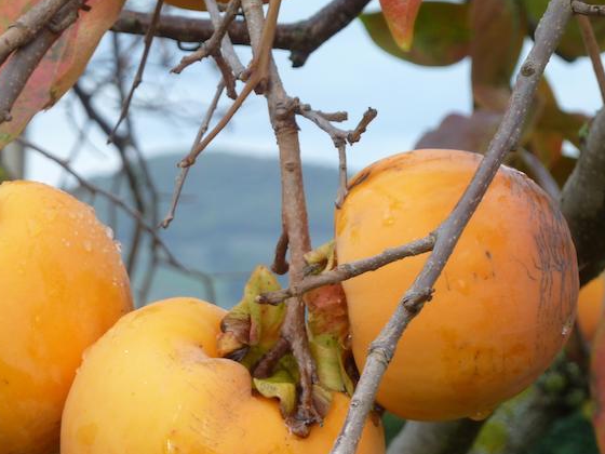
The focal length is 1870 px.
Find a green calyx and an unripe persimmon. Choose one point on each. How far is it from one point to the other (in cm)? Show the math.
Green calyx: at (270, 349), depth ≈ 43.0 cm
Unripe persimmon: at (197, 451), depth ≈ 40.7 cm
Gap in the image plane ≈ 2.8 cm
Depth gap = 43.0 - 40.7 = 2.3 cm
Distance = √(gap in the image plane² + depth gap²) = √(2.8² + 2.3²) = 3.6 cm
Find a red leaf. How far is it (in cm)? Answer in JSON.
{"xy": [56, 56], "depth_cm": 49.7}
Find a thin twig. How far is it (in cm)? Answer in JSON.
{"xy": [149, 32], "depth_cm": 53.2}
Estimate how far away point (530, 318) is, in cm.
42.6
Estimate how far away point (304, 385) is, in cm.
41.3
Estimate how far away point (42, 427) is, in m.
0.441
